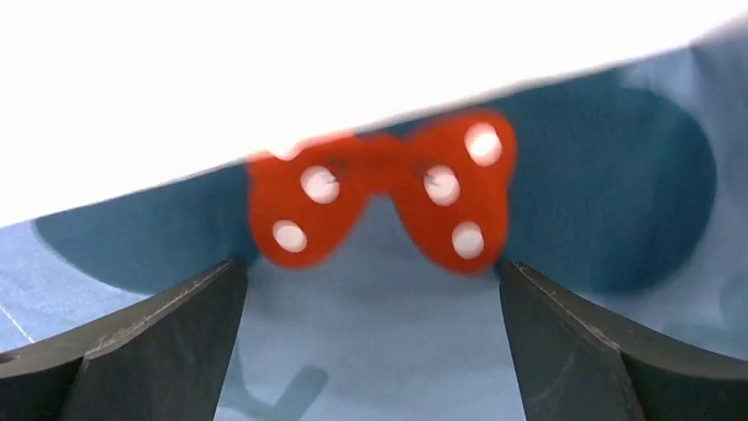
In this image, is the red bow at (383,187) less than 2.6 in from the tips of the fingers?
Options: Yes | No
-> Yes
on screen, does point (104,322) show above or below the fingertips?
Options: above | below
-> below
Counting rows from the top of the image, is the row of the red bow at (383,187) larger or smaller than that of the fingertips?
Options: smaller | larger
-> smaller
